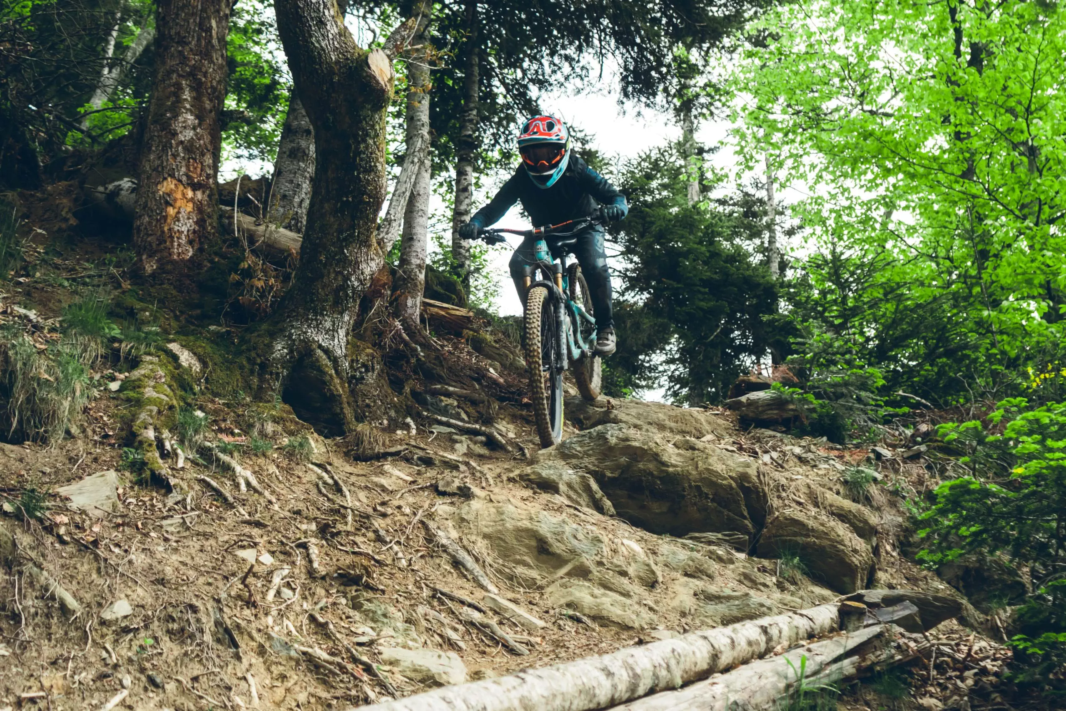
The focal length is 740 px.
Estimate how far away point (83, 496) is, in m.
3.807
